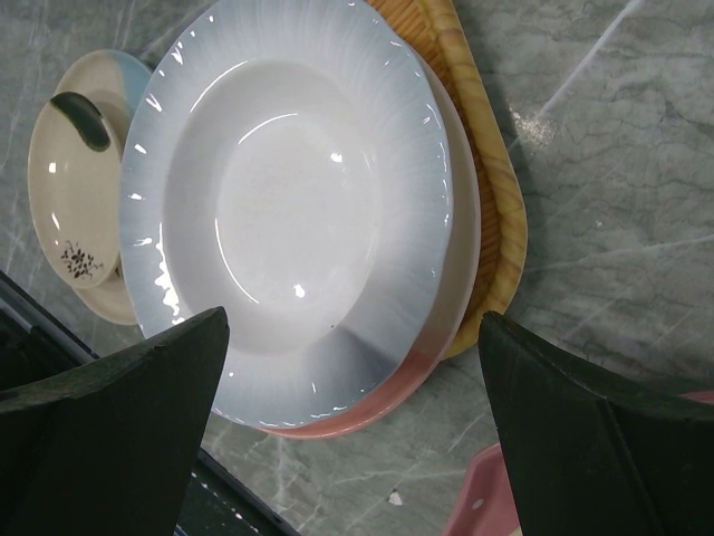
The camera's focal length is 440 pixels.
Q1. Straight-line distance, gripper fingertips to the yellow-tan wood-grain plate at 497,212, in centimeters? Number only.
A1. 7.5

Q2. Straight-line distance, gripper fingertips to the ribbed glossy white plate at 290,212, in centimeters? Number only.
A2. 8.8

